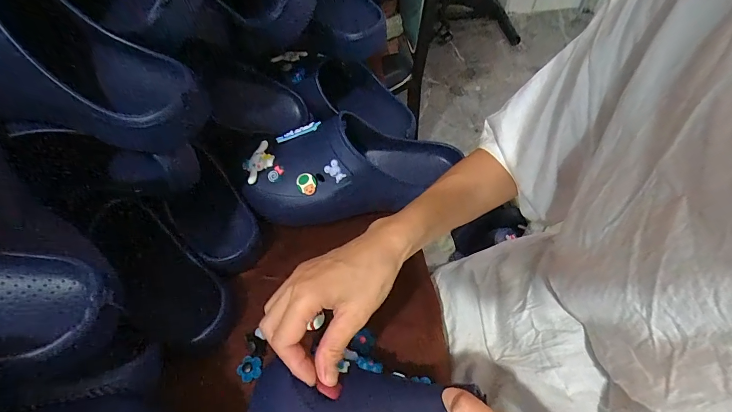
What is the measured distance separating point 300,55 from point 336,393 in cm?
53.8

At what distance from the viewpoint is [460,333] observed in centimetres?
46.4

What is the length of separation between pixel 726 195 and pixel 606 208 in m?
0.09

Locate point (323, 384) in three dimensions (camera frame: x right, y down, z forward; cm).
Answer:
(-3.2, 13.3, 27.3)

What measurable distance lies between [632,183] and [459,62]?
1609 mm

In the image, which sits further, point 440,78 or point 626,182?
point 440,78

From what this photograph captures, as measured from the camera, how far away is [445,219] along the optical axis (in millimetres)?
349

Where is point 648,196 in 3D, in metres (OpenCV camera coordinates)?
(0.180, -0.006, 0.234)

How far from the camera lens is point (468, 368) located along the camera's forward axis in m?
0.44

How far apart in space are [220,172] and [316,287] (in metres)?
0.25

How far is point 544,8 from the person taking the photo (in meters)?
1.91

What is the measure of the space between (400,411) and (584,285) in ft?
0.59

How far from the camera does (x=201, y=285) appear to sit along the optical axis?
17.07 inches

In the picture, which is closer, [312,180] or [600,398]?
[600,398]

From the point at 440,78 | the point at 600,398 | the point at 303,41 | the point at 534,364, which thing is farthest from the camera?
the point at 440,78

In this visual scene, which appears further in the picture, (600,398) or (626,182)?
(600,398)

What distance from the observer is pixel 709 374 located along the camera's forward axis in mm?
198

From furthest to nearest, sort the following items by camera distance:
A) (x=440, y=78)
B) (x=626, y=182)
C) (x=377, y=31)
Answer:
(x=440, y=78), (x=377, y=31), (x=626, y=182)

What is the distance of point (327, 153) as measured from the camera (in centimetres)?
44.0

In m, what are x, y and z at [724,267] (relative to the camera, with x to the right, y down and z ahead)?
(0.178, 0.031, 0.182)

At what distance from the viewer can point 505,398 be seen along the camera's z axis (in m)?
0.39

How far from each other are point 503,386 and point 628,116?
29.6cm

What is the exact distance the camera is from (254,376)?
38.5 cm
